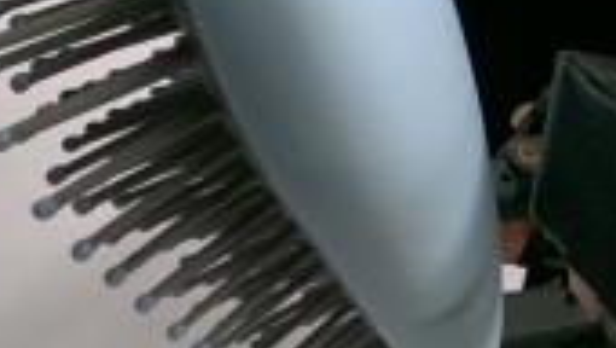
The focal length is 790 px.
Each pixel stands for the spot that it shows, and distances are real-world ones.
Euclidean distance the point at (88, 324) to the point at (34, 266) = 0.025m
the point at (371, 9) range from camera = 0.082m
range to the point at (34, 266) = 0.243m
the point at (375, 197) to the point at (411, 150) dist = 0.006m
